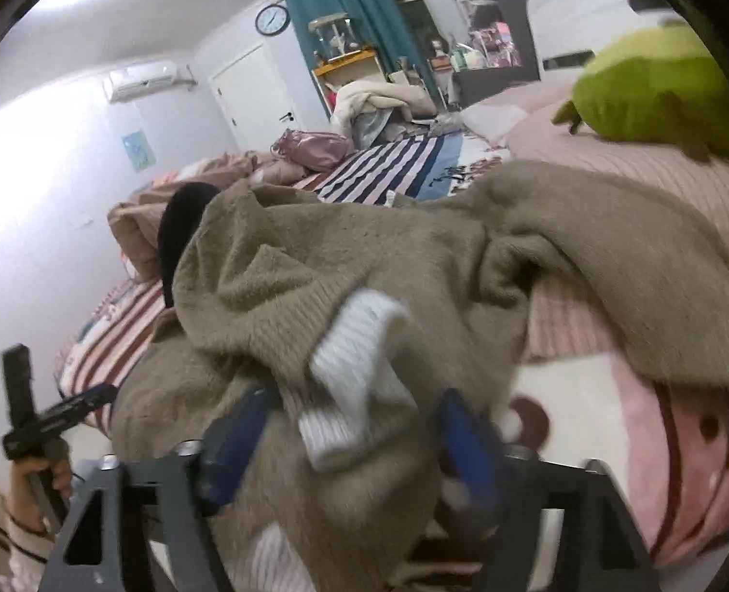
How far is pixel [505, 158] located from pixel [451, 490] (centimeters)? No need to be exact.

Roughly 65cm

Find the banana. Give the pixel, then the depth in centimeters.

Not found

Depth ordering question: the sweater @ [337, 257] in front of pixel [554, 324] relative to the camera?

Nope

In this picture, how far from the camera is pixel [103, 339] (centimeters)? No need to be exact.

Roughly 56cm

